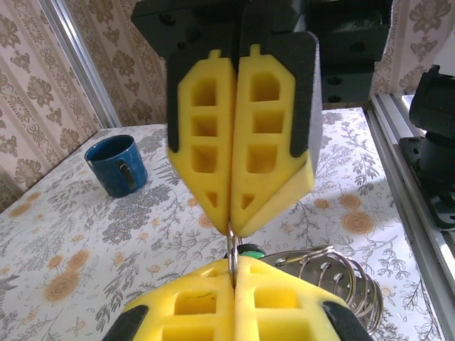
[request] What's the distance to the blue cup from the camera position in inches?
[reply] 18.0
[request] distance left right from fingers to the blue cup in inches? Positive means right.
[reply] -7.6
